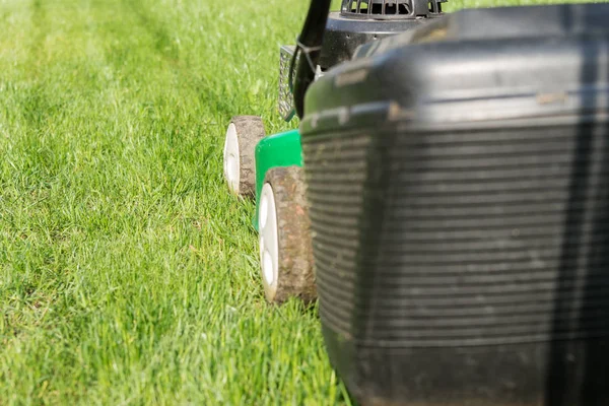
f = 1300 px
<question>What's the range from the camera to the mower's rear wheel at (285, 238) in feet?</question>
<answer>6.0</answer>
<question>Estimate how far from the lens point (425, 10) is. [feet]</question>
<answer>7.1</answer>
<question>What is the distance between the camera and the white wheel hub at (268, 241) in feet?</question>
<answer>6.3</answer>
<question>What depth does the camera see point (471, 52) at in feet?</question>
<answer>4.8</answer>
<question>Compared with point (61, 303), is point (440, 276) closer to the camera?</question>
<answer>Yes.</answer>
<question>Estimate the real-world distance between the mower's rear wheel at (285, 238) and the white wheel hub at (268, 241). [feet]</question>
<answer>0.3</answer>
